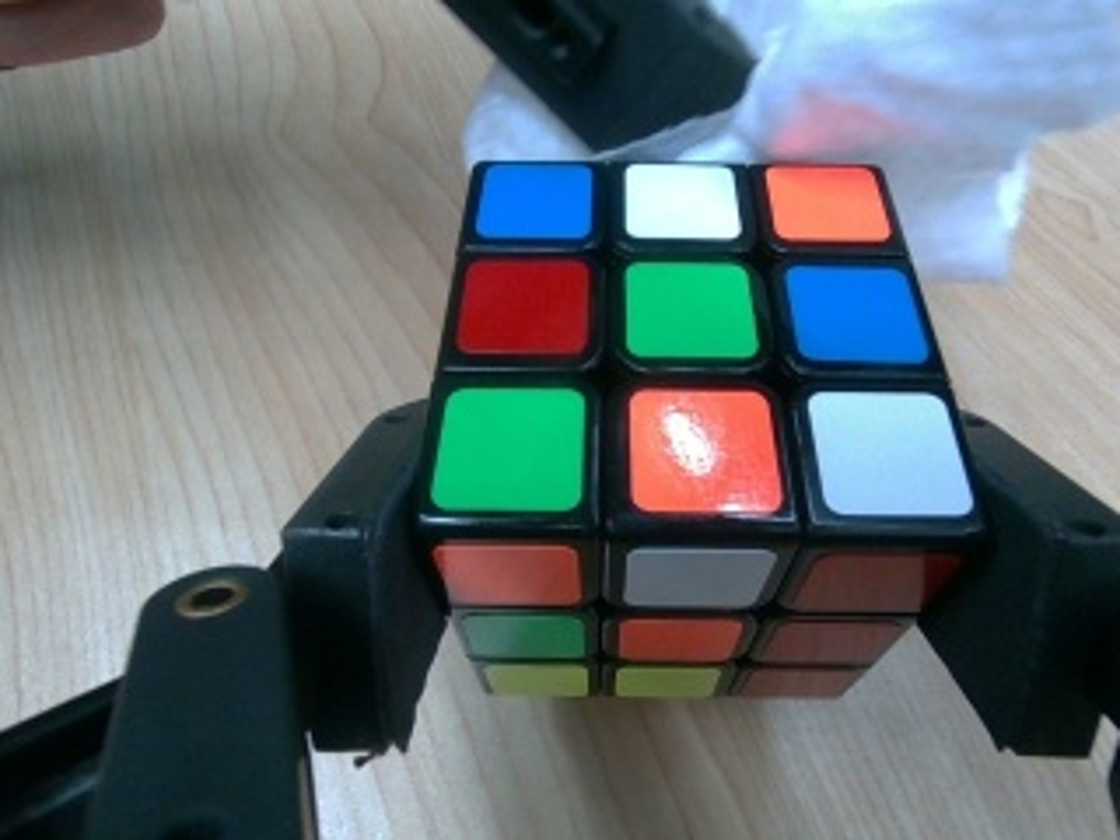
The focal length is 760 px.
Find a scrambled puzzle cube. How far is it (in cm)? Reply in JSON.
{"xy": [698, 509], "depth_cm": 6.4}
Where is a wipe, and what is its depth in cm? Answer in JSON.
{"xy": [911, 85], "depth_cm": 9.1}
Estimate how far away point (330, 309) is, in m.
0.183
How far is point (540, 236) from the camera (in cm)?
8.2
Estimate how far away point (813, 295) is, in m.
0.078
